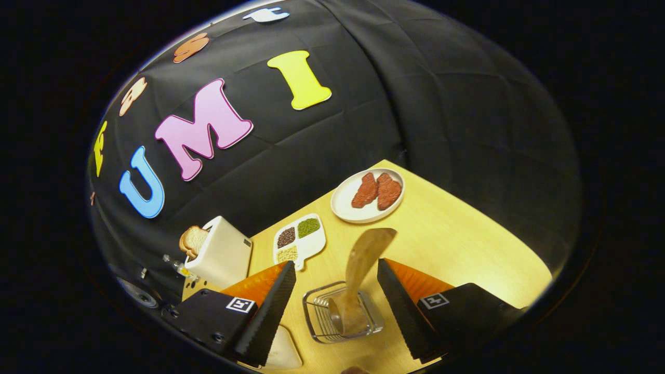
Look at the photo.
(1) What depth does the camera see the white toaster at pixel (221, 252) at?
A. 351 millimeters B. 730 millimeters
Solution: A.
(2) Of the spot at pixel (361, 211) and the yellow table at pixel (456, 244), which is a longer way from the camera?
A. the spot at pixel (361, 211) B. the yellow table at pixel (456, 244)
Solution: A.
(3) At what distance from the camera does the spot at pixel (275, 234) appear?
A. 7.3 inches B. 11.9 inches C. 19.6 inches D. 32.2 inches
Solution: C.
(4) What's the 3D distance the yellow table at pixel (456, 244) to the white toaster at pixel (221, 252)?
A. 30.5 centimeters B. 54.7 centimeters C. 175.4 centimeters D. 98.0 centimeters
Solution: B.
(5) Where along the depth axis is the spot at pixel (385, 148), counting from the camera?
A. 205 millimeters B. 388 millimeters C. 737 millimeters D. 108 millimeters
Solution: C.
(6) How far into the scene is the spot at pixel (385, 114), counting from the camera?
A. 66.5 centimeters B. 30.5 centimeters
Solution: A.
